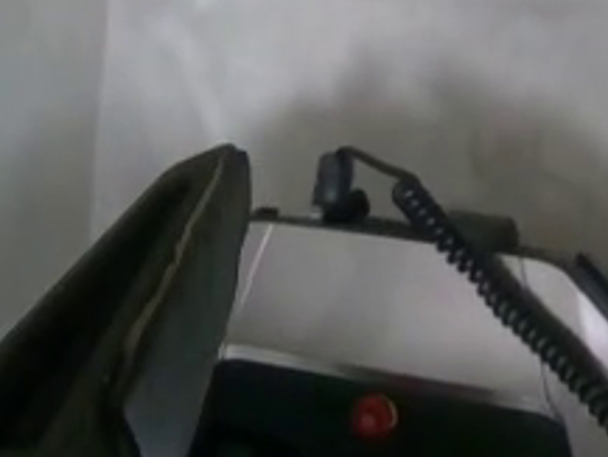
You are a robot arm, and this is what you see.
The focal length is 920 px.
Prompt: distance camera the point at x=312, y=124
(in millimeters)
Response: 863 mm.

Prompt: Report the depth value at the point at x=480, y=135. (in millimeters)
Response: 783 mm.

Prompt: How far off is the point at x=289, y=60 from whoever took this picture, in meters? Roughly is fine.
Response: 0.87 m.

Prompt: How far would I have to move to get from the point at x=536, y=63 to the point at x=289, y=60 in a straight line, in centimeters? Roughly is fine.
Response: 23 cm.

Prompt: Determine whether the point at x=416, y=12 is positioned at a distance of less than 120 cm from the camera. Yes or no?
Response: Yes.

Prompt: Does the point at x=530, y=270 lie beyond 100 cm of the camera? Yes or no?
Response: No.

